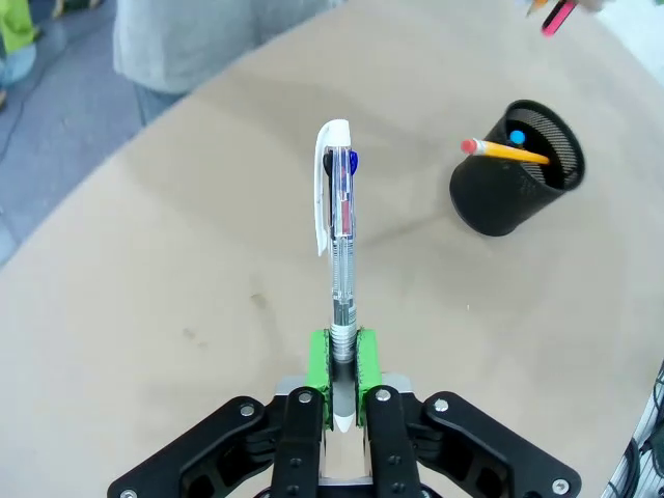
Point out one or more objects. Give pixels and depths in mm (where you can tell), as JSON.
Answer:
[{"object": "white-silver pen", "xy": [339, 244], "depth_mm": 123}, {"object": "blue-tipped pen", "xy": [518, 138], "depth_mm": 252}, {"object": "black mesh pen holder", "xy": [516, 169]}]

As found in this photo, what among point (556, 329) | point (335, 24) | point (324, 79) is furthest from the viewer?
point (335, 24)

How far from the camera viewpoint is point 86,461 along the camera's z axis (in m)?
0.21

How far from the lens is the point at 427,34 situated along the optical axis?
0.39 m

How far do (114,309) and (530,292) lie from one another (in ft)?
1.14

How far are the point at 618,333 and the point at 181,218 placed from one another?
436 millimetres

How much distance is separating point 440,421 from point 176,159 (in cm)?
28.8

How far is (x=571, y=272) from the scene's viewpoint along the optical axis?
1.046ft

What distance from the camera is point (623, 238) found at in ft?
1.13

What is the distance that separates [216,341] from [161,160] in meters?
0.16

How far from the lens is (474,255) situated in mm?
308

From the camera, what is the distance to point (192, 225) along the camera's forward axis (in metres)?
0.28

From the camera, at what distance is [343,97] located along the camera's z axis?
0.34 m

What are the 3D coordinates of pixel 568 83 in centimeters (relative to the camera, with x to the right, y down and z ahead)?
(32.5, -23.5, 40.8)

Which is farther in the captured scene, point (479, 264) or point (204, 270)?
point (479, 264)

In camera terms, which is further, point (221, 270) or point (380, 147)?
point (380, 147)

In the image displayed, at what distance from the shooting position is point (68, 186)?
1078 millimetres

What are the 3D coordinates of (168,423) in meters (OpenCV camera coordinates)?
(-0.118, 0.122, 0.236)
